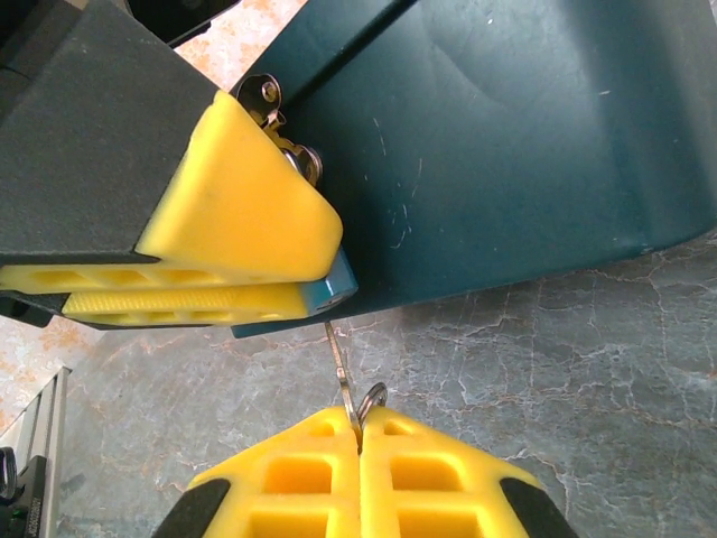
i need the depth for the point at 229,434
267 mm
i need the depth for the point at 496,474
65 mm
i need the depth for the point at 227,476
65 mm
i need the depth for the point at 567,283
183 mm
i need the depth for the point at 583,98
67 mm
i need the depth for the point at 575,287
179 mm
